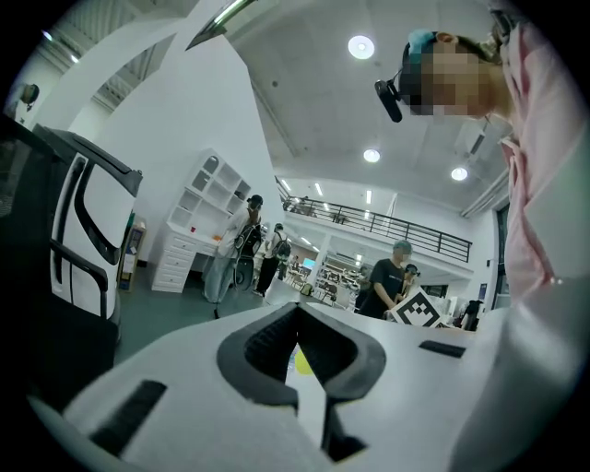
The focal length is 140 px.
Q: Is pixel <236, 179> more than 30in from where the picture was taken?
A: Yes.
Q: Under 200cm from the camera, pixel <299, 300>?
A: No.
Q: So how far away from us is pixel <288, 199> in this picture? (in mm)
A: 6376
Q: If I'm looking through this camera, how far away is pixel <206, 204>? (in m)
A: 1.834
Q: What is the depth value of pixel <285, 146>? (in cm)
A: 589.7
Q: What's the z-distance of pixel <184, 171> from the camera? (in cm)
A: 145.6
